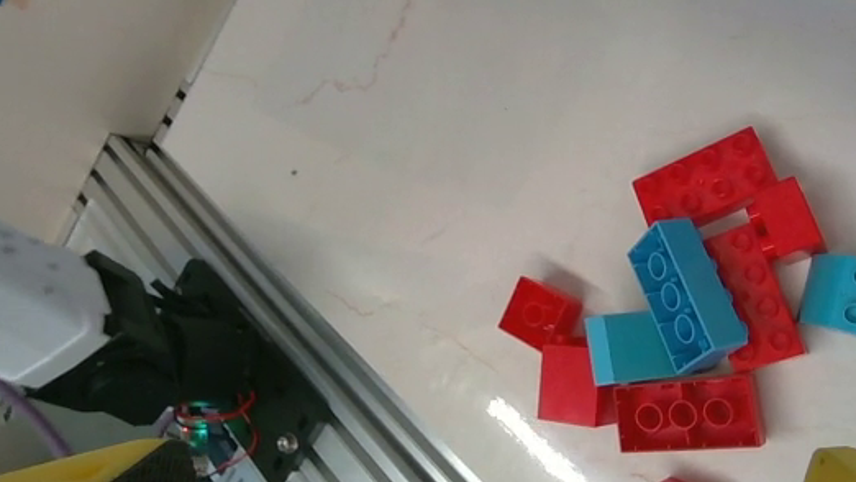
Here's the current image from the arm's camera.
Give an estimate of the overall length of the light blue brick seen at (692, 309).
around 6.6 cm

Give me the depth of the light blue brick seen at (692, 309).
around 28.7 cm

